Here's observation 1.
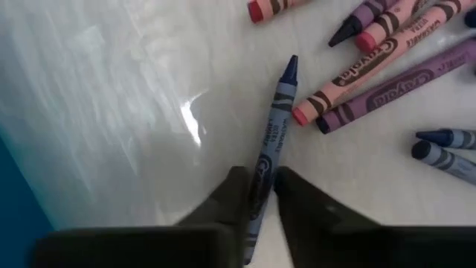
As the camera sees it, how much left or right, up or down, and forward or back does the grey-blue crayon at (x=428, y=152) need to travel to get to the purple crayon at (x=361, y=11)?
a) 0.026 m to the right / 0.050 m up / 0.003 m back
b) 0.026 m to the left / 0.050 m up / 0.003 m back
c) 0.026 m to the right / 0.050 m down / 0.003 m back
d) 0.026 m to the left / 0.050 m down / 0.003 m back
b)
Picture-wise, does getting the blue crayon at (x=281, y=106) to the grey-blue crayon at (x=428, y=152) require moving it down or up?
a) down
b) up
a)
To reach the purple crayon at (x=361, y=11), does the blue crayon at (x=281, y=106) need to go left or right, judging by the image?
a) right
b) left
a)
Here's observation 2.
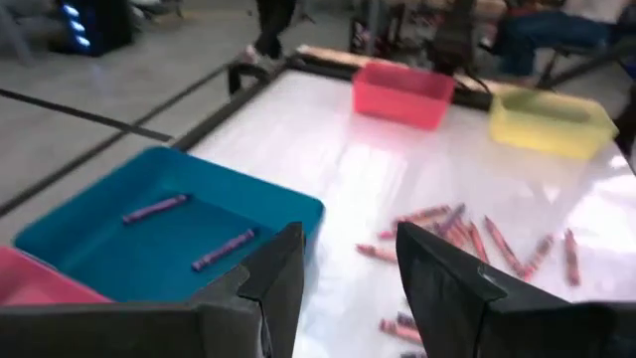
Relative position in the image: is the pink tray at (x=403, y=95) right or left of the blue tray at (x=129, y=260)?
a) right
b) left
a)
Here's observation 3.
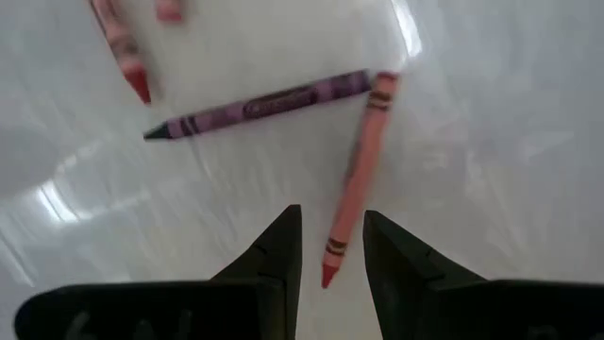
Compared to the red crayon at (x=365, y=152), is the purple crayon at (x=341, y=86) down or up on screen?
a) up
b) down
a)
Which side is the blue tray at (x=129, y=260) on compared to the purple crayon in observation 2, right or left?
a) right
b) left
b)
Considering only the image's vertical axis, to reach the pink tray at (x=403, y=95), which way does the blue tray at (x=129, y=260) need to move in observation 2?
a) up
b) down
a)
